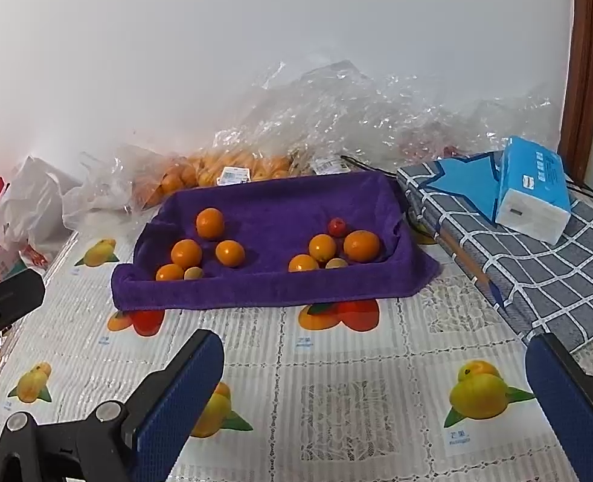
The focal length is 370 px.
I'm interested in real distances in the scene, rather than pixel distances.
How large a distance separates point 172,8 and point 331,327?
23.39 inches

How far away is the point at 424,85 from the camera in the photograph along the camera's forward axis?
0.565m

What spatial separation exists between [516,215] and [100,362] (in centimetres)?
51.8

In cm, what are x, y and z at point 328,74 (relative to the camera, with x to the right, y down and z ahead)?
(4.5, -28.4, 59.1)

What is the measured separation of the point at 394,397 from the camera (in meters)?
0.293

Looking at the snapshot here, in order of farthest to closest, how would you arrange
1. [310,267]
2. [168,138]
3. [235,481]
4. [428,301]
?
[168,138] > [310,267] > [428,301] > [235,481]

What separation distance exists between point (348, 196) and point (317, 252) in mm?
139

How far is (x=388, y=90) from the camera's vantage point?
0.576 metres

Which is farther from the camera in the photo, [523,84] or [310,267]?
[523,84]

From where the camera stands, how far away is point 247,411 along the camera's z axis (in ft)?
1.005

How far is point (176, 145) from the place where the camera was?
702 millimetres

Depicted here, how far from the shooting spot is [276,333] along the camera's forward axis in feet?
1.229

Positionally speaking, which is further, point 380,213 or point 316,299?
point 380,213

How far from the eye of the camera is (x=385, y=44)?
55.9cm

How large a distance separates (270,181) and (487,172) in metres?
0.325

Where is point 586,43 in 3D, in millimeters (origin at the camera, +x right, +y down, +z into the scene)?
(504, -366, 449)

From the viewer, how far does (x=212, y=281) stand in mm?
397

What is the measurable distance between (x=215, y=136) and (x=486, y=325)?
55.7 cm

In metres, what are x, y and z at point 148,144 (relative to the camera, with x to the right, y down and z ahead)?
(-0.310, -0.190, 0.706)

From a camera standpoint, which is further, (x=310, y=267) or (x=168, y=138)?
(x=168, y=138)

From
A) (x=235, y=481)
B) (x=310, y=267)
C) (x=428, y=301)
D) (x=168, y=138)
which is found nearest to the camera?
(x=235, y=481)

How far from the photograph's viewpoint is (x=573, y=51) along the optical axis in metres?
0.487

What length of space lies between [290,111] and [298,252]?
0.935 ft
